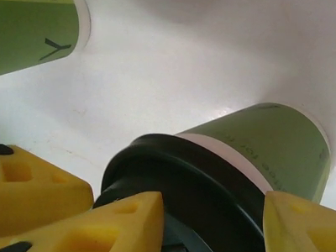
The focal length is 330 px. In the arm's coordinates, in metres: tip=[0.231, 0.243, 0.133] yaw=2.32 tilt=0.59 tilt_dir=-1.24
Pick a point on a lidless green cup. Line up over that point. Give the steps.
Lidless green cup: at (18, 27)
Where the gripper would land: (229, 193)
Offset right in the picture ~ -0.190 m
Offset up in the picture ~ 0.043 m
Picture right, in the arm's axes = (cos(yaw), sin(yaw)) = (cos(2.32), sin(2.32)) = (-0.681, 0.732)
Picture up, in the arm's axes = (-sin(yaw), cos(yaw)) = (-0.732, -0.681)
Move = offset right * picture right + offset up * picture up = -0.190 * (-0.681, 0.732) + 0.043 * (-0.732, -0.681) = (0.098, -0.168) m
Target = tip + move = (0.231, 0.243) + (0.098, -0.168) = (0.329, 0.075) m
Length of the move = sqrt(0.098**2 + (-0.168)**2) = 0.194 m
Lined up already (within 0.02 m)? 0.194 >= 0.02, so no
